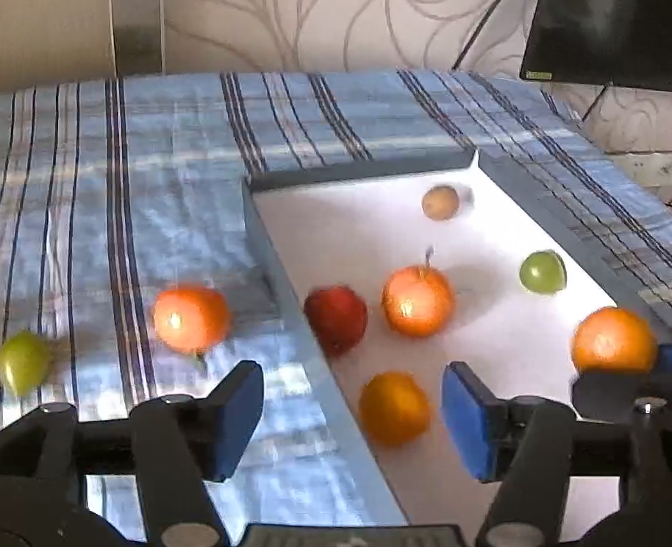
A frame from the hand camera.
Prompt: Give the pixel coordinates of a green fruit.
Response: (23, 362)

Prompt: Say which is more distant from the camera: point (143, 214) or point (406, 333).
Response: point (143, 214)

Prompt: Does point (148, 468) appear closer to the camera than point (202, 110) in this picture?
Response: Yes.

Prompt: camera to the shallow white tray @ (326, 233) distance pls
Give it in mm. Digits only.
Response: 350

